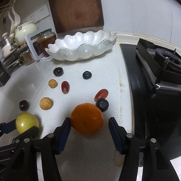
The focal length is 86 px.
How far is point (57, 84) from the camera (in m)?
0.211
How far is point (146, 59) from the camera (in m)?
0.174
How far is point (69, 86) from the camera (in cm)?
19.8
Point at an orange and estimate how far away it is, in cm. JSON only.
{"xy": [86, 118], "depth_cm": 10.1}
